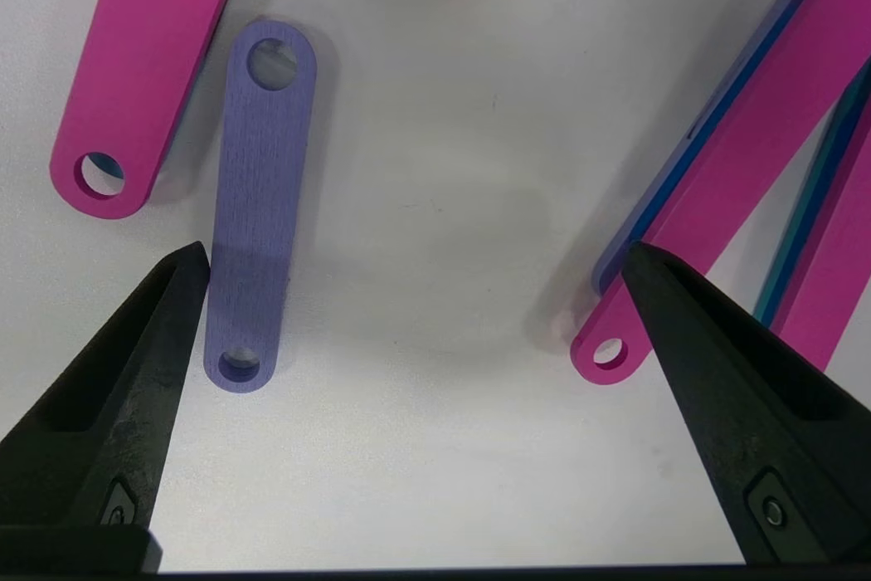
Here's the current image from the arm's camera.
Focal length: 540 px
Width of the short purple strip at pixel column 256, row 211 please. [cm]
1.8 cm
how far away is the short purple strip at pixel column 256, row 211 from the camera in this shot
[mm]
122 mm
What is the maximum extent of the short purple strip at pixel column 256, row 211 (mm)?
87 mm
